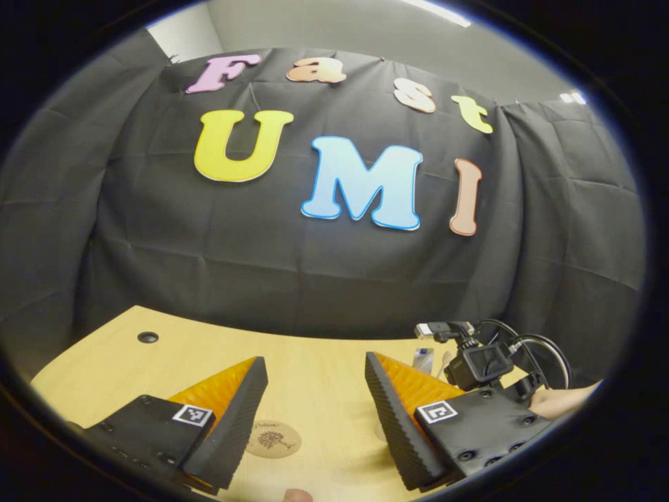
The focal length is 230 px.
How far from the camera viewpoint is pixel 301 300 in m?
0.741

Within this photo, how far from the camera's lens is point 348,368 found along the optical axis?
0.473 meters

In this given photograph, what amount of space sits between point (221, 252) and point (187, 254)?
0.130 metres

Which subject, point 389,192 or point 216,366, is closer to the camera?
point 216,366

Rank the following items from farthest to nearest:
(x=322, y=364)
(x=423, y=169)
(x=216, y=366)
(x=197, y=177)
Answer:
(x=423, y=169) > (x=197, y=177) > (x=322, y=364) > (x=216, y=366)

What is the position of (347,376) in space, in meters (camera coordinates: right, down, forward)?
(0.037, 0.328, 0.435)

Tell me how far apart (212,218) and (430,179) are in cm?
83.1

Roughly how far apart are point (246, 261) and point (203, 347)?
35.8 centimetres

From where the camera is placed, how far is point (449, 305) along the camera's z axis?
832mm

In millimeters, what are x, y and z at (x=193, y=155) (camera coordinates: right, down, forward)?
(-516, -411, 626)

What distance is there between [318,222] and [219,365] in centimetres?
57.4

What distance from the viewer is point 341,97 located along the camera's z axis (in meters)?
0.729

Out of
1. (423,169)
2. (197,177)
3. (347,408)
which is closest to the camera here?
(347,408)

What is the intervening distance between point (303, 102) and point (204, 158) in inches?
18.68

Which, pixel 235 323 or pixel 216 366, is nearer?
pixel 216 366

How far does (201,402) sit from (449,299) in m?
0.954

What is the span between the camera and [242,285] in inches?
27.30

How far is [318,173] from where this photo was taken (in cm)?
73.7

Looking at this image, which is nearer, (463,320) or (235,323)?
(235,323)

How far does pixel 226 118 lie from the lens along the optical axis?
647mm

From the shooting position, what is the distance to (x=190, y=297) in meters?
0.641

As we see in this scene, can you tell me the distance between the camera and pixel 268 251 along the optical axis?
714mm

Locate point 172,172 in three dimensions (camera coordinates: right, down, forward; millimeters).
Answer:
(-595, -340, 608)
